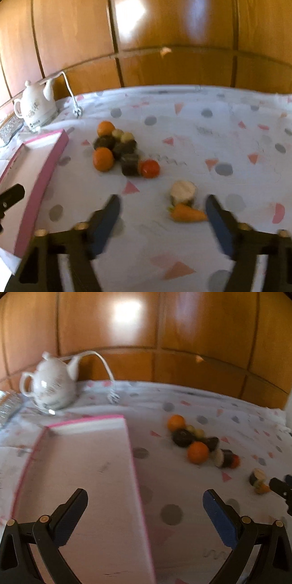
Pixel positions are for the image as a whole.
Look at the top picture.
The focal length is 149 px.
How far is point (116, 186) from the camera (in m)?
0.214
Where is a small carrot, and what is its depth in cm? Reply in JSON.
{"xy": [187, 214], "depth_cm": 16.1}
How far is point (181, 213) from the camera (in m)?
0.161
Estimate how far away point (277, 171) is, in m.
0.206
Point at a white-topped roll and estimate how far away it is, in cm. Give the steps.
Pixel: (183, 191)
Opposite edges: (170, 193), (196, 189)
Size in pixels = sqrt((196 - 170)^2 + (193 - 189)^2) = 26 px
Physical size ≈ 3.3 cm
Distance = focal length * physical size / size in pixels = 149 * 3.3 / 26 = 18.9 cm
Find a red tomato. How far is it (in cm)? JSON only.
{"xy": [150, 169], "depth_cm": 21.4}
